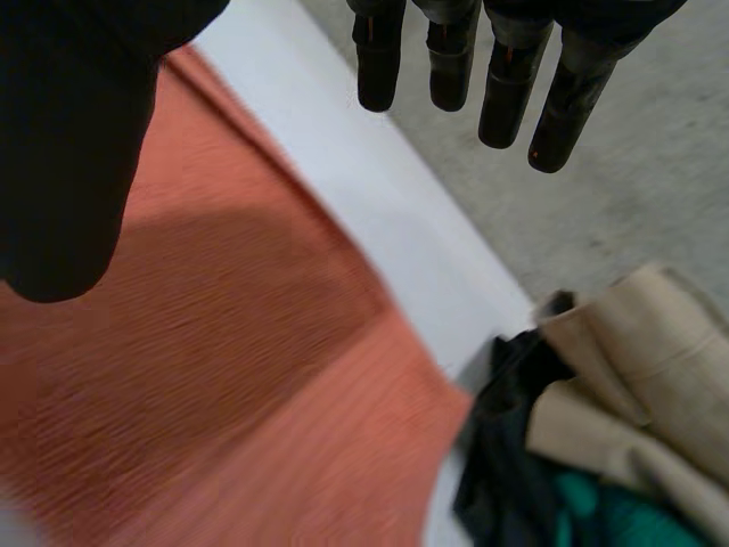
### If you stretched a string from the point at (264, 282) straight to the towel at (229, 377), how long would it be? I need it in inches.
2.3 inches

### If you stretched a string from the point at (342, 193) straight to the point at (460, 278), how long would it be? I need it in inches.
6.3 inches

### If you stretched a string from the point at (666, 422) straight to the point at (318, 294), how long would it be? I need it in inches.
6.7 inches

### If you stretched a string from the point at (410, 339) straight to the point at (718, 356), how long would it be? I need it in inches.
6.3 inches

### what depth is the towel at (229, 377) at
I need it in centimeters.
17.5 centimeters

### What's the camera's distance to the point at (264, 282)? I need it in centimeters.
22.0 centimeters

